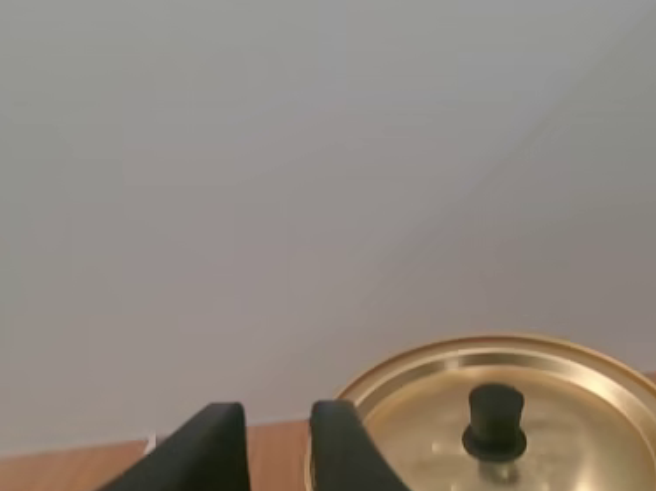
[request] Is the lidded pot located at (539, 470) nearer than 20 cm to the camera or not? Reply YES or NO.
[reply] NO
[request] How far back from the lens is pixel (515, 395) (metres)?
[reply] 0.279 m
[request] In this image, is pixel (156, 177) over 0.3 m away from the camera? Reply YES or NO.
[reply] YES
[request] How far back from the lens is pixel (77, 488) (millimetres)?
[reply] 462 mm
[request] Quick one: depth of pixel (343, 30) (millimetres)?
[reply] 433 mm
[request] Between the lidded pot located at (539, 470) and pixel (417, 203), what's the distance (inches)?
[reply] 8.9 in
